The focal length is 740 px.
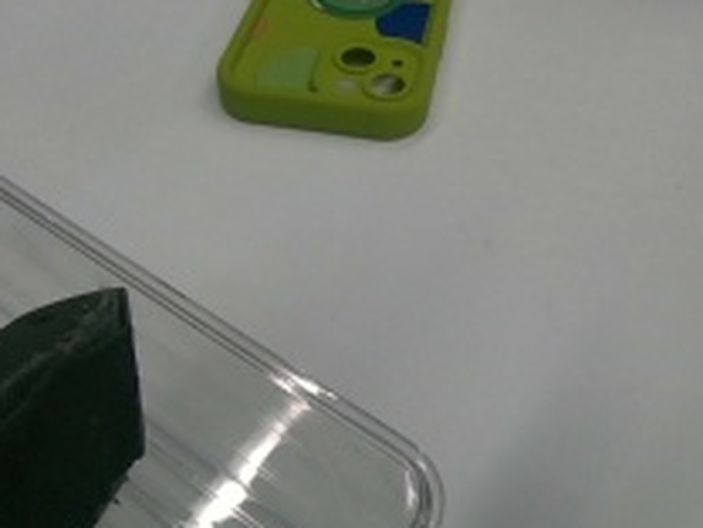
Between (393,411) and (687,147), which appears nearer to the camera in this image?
(393,411)

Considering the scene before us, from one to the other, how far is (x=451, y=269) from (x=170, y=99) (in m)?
0.123

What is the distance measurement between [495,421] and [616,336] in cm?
4.6

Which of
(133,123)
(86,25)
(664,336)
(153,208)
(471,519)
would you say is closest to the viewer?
(471,519)

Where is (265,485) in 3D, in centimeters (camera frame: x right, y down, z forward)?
(-2.0, 5.4, 18.1)

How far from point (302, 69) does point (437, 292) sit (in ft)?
0.327

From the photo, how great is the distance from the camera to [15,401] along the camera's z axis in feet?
0.220

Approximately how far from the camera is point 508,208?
0.235 m

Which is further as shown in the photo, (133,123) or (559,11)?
(559,11)

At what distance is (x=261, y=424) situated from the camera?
7.51 inches

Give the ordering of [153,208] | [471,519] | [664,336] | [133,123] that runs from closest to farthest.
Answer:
[471,519]
[664,336]
[153,208]
[133,123]

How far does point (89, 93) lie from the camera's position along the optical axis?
0.274 m

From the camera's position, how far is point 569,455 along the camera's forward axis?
0.600 ft

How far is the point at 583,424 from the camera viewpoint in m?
0.188

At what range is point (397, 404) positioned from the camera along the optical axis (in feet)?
0.634

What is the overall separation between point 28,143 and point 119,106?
32 millimetres

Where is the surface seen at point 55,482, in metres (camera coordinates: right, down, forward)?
(-0.028, 0.021, 0.072)

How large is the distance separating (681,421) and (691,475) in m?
0.015

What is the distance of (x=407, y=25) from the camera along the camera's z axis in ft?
0.914

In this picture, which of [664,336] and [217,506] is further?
[664,336]

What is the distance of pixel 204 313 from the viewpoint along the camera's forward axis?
0.672 ft

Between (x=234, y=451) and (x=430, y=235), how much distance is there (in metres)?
0.088

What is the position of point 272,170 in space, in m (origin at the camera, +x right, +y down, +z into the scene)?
(-0.025, -0.031, 0.247)
